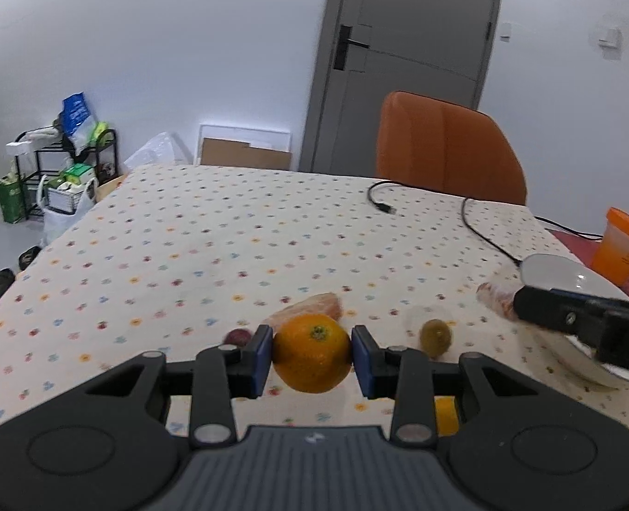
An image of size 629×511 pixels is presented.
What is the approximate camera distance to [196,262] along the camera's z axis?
292 millimetres

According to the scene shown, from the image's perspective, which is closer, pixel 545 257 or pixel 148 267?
pixel 148 267

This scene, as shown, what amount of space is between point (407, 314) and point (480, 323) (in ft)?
0.233

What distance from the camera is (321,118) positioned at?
1.603m

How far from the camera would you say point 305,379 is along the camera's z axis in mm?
132

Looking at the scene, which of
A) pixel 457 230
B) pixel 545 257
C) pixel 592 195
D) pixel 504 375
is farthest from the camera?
pixel 592 195

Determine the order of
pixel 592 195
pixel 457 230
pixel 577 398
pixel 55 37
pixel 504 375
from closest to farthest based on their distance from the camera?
pixel 504 375
pixel 577 398
pixel 457 230
pixel 592 195
pixel 55 37

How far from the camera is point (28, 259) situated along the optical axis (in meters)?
1.196

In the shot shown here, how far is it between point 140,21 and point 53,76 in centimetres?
61.5

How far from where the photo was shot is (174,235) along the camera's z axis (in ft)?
1.056

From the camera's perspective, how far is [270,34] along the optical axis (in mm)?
1370

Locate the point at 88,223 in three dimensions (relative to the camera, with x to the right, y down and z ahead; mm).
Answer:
(-243, -34, 313)

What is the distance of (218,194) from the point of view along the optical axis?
1.375 feet

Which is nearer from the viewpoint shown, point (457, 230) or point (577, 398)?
point (577, 398)

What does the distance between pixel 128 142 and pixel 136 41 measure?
0.548 meters

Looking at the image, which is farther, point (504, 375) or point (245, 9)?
point (245, 9)

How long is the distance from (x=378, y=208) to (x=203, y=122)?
1413 millimetres

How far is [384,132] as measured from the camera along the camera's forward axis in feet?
1.940

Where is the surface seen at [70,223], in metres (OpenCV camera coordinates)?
(-1.124, -0.144, 1.292)

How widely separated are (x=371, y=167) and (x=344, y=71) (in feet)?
1.699

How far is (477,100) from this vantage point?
156.1cm

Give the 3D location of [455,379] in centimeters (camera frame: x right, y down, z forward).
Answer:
(4.1, 3.6, 9.1)

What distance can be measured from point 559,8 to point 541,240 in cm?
122.5
